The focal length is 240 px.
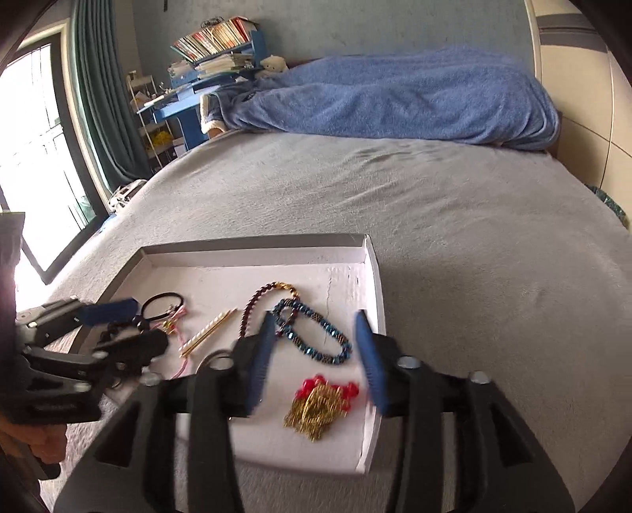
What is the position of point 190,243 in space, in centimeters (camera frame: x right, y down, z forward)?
(-14.0, -1.8, 25.2)

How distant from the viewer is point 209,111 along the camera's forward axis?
791mm

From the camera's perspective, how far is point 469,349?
0.496 ft

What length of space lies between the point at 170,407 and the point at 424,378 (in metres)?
0.086

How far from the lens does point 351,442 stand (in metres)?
0.118

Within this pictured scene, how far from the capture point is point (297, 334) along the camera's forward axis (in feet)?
0.610

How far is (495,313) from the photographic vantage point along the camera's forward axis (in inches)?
6.66

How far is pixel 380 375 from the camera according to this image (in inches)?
2.95

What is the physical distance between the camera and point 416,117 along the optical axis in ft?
2.045

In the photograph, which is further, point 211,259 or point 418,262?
point 211,259

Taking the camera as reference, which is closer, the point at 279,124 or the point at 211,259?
the point at 211,259

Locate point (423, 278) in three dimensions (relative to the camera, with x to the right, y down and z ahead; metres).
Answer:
(0.105, 0.018, 0.217)

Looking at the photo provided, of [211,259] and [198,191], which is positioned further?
[198,191]

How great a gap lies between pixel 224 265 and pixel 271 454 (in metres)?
0.199

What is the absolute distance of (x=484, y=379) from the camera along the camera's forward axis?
61 millimetres

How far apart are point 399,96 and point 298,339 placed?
808 millimetres

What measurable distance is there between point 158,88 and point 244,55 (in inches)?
44.64

